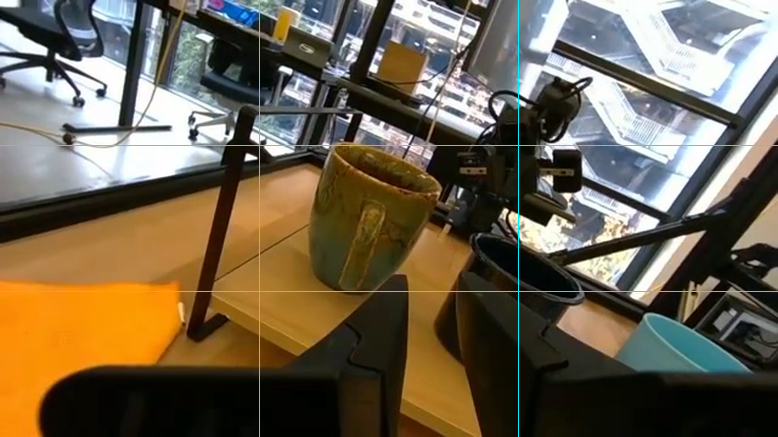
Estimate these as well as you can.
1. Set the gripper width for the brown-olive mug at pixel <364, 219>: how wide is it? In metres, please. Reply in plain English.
Close to 0.093 m.
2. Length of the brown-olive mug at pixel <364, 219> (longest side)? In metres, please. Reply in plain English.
0.136 m.
